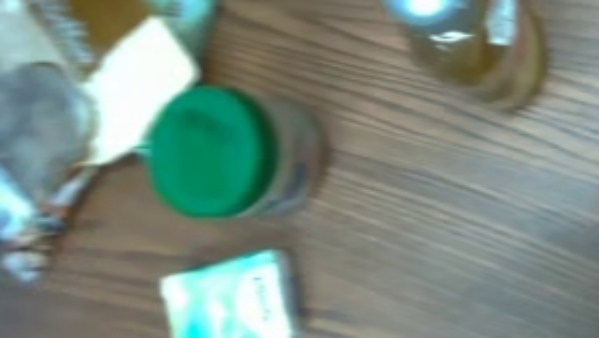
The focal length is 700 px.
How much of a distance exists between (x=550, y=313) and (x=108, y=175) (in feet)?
0.97

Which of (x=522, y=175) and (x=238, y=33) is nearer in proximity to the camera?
(x=522, y=175)

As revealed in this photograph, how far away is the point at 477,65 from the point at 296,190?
0.16 m

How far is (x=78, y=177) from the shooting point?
1.529ft

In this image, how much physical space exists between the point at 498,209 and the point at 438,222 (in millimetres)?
34

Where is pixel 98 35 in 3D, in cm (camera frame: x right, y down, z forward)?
(-11.3, -7.7, 40.7)

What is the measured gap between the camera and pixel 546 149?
1.176ft

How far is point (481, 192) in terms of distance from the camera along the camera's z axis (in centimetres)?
37.4

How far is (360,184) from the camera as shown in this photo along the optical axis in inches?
15.93

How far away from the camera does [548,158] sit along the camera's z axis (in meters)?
0.36

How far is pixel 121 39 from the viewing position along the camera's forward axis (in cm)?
40.1

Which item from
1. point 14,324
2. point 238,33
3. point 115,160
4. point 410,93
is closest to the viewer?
point 410,93

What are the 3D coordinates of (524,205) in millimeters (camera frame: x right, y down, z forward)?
(120, 20, 364)

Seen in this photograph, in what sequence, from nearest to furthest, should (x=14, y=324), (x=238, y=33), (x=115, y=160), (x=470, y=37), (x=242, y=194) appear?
(x=470, y=37), (x=242, y=194), (x=238, y=33), (x=115, y=160), (x=14, y=324)

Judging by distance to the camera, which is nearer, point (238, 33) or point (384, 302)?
point (384, 302)

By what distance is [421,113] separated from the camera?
0.39 meters

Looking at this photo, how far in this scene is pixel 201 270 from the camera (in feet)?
1.37

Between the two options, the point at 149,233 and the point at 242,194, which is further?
the point at 149,233

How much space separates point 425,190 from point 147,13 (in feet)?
0.60

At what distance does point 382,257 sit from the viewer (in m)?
0.40

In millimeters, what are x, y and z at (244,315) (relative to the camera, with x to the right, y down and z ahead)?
(-30, 82, 405)

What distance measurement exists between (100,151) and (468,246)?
0.23 m

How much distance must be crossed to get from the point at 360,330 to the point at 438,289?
0.05m
